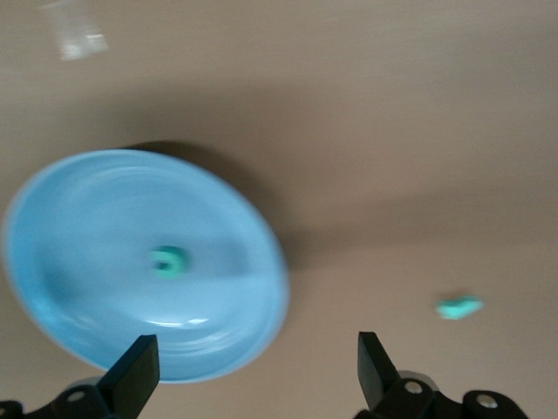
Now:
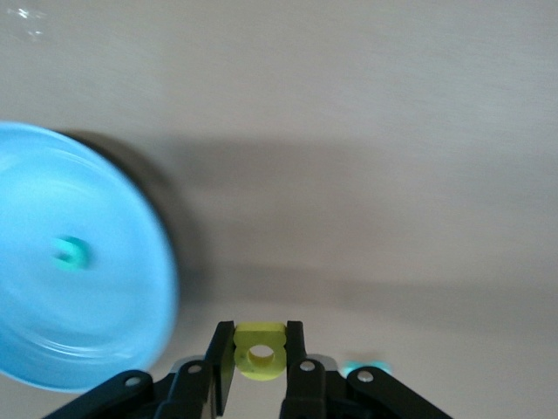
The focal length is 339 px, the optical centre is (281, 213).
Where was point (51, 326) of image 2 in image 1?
[164, 328]
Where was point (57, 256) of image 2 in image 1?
[156, 267]
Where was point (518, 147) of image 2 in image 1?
out of view
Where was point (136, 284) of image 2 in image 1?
[239, 272]
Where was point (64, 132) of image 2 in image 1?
[134, 148]
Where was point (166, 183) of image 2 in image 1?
[248, 173]
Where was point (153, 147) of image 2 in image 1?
[230, 142]
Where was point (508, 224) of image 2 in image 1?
out of view
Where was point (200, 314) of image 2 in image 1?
[301, 283]
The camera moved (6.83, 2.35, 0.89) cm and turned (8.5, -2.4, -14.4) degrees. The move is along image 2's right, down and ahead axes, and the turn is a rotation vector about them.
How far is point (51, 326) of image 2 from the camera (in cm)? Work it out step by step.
Match in image 1: (164, 328)
Lens distortion: small
With the camera's turn undone = (164, 328) rotated by (-8.5, 2.4, 14.4) degrees = (141, 351)
Shift in x = 141 - 51 = 90 px
Pixels from centre = 141 - 281 = -140 px
Depth = (focal length × move right - pixels from centre × move ahead) / shift = (339 × 6.83 - (-140) × 0.89) / 90 = (2315.37 - (-124.6)) / 90 = 2439.97 / 90 = 27.1 cm
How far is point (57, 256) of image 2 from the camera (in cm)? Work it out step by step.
Match in image 1: (156, 267)
Lens distortion: small
With the camera's turn undone = (156, 267) rotated by (-8.5, 2.4, 14.4) degrees = (153, 286)
Shift in x = 153 - 57 = 96 px
Pixels from centre = 153 - 281 = -128 px
Depth = (focal length × move right - pixels from centre × move ahead) / shift = (339 × 6.83 - (-128) × 0.89) / 96 = (2315.37 - (-113.92)) / 96 = 2429.29 / 96 = 25.3 cm
